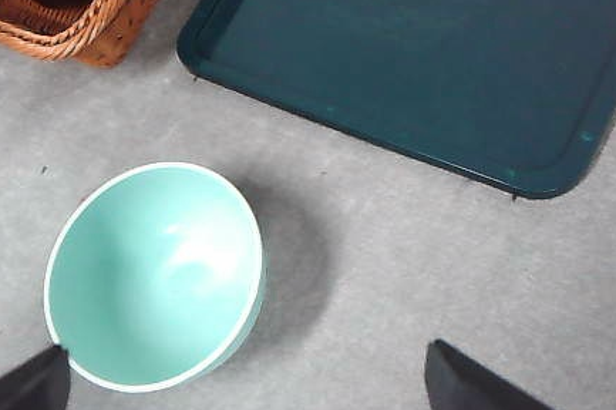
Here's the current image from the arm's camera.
How far would my fingertips travel in a straight line to get to the teal bowl near (155, 278)?

255 mm

